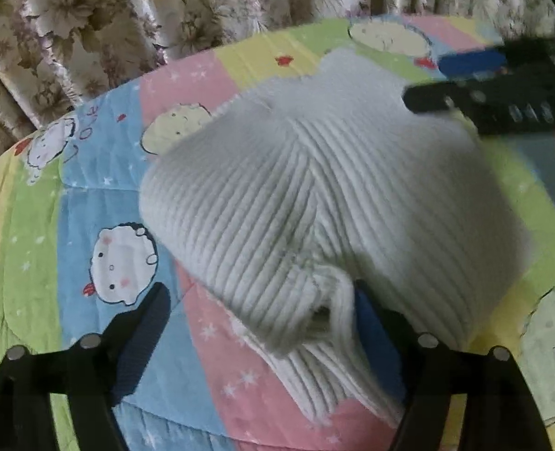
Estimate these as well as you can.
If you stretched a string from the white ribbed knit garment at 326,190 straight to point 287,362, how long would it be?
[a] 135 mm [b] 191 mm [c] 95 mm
[c] 95 mm
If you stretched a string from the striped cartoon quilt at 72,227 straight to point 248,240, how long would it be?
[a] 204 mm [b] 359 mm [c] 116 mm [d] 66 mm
[a] 204 mm
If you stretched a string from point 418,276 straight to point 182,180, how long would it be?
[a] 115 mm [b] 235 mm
[a] 115 mm
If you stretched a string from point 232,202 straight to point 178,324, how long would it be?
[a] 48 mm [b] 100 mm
[b] 100 mm
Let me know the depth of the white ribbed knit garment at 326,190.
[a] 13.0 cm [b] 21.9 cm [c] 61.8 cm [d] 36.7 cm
[a] 13.0 cm
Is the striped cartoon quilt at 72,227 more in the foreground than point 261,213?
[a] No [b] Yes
[a] No
